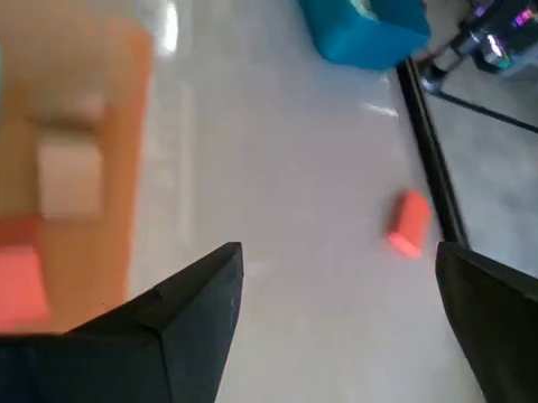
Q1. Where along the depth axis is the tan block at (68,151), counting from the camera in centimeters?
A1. 20.0cm

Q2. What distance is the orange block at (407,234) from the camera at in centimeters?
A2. 33.2cm

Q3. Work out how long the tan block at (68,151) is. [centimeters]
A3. 5.1cm

